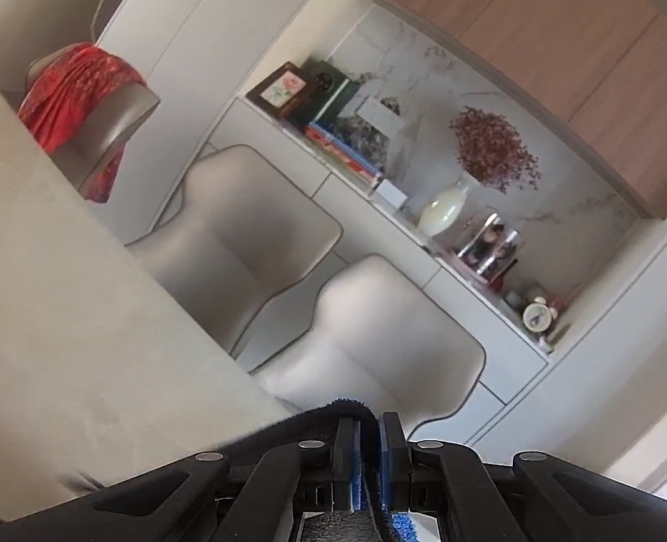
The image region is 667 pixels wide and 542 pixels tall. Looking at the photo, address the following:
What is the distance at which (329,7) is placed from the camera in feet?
4.551

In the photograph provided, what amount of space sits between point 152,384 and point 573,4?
1.469m

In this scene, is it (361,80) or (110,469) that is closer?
(110,469)

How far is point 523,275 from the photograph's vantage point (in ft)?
4.933

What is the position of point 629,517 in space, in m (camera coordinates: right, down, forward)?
(0.046, 0.038, 0.055)

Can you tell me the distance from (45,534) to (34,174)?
83.7 centimetres

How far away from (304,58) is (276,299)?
0.869m

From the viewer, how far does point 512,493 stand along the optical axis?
0.078 m

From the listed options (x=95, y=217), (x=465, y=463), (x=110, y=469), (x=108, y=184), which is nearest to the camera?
(x=465, y=463)

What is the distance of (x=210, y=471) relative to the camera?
0.265 ft

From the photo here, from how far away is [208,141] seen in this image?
145.5 centimetres

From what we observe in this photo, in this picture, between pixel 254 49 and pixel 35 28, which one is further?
pixel 35 28

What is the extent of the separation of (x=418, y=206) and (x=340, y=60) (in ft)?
2.081

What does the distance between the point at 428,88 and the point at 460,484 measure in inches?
65.00

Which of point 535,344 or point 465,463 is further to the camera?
point 535,344

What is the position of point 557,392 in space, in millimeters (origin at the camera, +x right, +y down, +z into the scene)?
(637, 339, 1195)

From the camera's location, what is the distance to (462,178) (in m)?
1.387

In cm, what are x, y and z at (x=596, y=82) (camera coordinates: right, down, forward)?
(75.6, -57.9, 114.2)

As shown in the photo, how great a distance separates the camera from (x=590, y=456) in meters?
1.172

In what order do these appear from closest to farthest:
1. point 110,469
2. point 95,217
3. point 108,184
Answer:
1. point 110,469
2. point 95,217
3. point 108,184

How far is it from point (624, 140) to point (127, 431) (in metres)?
1.390

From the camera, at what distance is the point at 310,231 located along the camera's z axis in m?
1.178

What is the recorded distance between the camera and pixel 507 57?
1.220m
